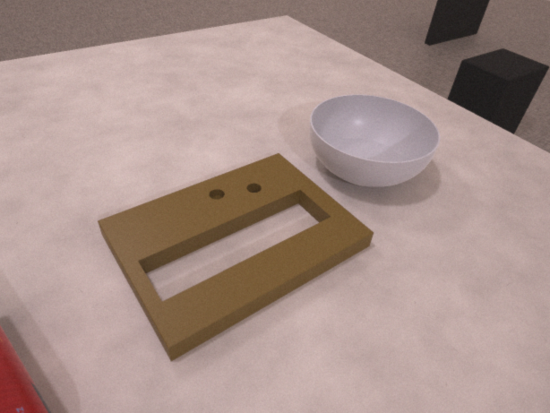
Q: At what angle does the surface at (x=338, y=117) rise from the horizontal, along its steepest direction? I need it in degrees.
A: 67
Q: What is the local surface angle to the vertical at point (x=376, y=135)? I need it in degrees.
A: 47
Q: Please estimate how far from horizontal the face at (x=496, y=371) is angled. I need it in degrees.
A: 0
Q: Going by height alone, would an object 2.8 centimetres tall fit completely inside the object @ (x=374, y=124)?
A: yes
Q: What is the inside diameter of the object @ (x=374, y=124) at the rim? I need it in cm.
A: 11.5
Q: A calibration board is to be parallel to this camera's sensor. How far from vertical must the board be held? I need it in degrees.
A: 42
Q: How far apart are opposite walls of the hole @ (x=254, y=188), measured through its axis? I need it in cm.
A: 1.3
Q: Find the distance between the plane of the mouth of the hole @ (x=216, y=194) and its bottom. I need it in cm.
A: 0.7
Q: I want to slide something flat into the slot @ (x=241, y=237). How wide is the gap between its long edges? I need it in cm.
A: 4.0
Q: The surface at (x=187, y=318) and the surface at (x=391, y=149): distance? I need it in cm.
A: 27.3
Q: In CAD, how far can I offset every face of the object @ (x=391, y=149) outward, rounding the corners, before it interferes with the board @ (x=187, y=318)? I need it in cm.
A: 2.0
